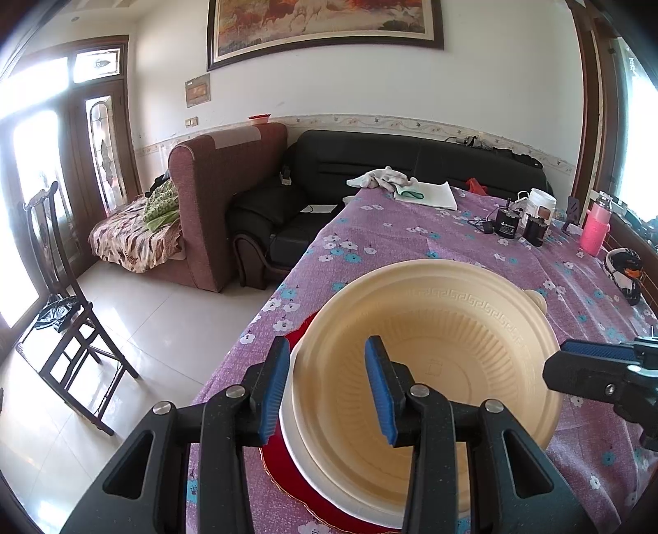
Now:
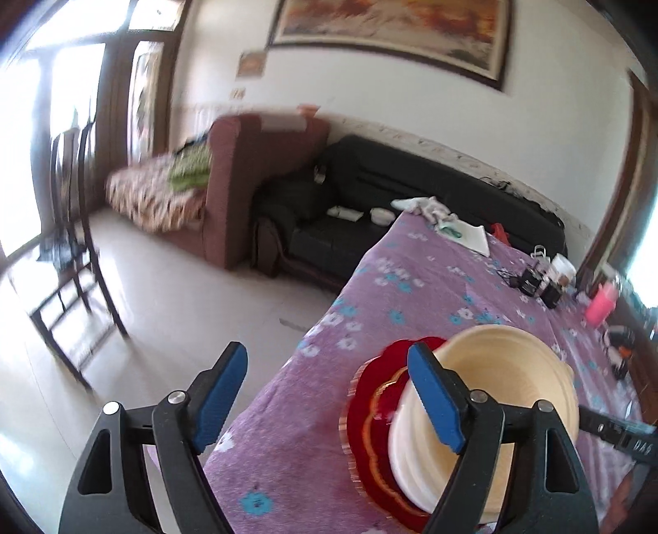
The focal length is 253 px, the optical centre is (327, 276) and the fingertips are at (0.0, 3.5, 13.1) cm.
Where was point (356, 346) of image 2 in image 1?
[292, 326]
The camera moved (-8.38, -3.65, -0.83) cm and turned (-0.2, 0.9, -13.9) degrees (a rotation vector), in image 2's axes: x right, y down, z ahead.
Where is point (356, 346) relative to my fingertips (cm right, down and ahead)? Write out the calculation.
In image 1: (292, 326)
Lens distortion: small
Corrected for the turn = (292, 326) rotated by (0.2, -0.9, 13.9) degrees = (277, 315)
Shift in x = 277 − 356 = -79 px
Pixels from centre = 277 − 327 = -50 px
Depth = (focal length × move right − pixels from centre × move ahead) / shift = (253 × (-8.38) − (-50) × (-0.83)) / (-79) = (-2120.14 − 41.5) / (-79) = -2161.64 / (-79) = 27.4 cm
Right of the camera ≈ 3.2 cm
Down from the camera ≈ 7.8 cm
From the fingertips = (right, down, depth) − fingertips = (3.2, 7.8, 27.4) − (0.0, 3.5, 13.1) = (3.2, 4.3, 14.3) cm
Between the fingers? no
